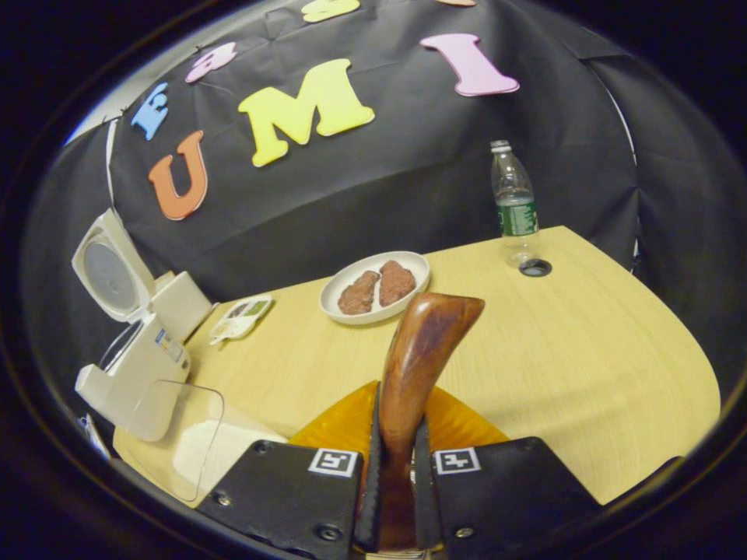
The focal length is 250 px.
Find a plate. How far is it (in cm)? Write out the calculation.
Pixel: (411, 261)
Edge pixels: (322, 308), (429, 267)
Size in the image = sqrt((429 - 322)**2 + (308 - 267)**2) = 115 px
Physical size ~ 20.0 cm
Depth = focal length * physical size / size in the image = 250 * 20.0 / 115 = 43.5 cm
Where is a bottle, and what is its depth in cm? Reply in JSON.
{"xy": [511, 181], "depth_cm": 31.4}
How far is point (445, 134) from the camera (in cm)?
47.4
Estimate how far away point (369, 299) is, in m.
0.403
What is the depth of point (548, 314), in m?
0.268
